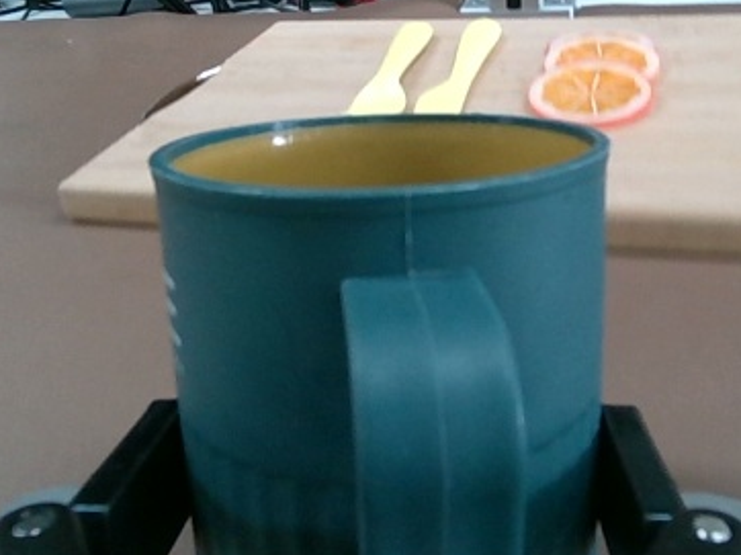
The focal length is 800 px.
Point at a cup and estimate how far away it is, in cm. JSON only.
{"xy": [385, 279], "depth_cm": 9.9}
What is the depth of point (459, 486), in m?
0.089
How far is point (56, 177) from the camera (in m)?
0.384
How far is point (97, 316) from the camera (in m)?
0.277
